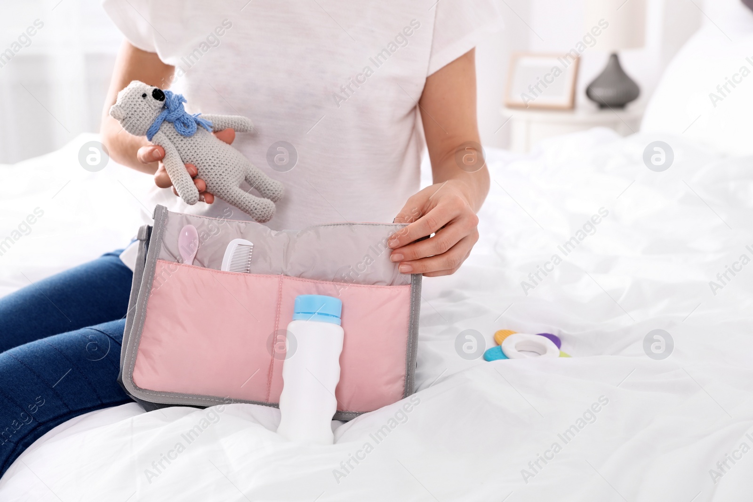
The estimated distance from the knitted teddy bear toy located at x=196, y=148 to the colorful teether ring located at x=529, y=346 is 18.3 inches.
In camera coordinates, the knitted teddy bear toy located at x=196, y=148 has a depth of 40.0 inches.
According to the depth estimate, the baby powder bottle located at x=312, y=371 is 34.2 inches from the camera.
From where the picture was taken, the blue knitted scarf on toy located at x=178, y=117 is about 39.7 inches away.
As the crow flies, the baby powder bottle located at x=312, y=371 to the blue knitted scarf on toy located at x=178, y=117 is 14.0 inches.
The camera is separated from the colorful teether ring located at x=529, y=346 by 40.1 inches.
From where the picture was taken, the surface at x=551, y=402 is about 34.1 inches away.
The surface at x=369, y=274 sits 36.9 inches from the camera.
